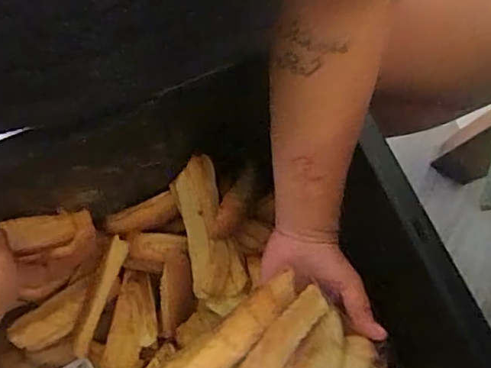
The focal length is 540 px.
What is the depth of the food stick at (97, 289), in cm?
59.1
